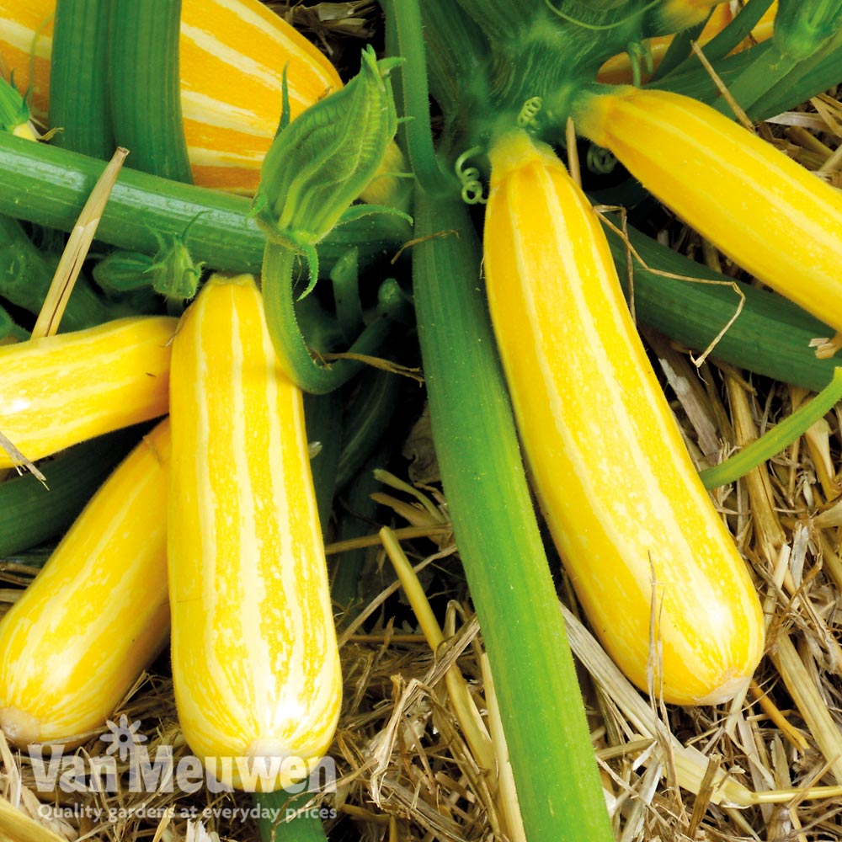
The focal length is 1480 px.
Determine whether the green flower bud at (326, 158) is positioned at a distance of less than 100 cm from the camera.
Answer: Yes.
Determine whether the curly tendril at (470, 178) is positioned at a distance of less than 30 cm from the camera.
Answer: No.
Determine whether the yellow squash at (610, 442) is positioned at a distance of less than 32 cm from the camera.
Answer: No.
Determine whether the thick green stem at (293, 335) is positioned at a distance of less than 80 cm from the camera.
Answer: Yes.
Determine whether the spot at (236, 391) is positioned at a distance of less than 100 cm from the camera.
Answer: Yes.
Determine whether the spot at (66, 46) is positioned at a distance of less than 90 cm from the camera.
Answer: Yes.
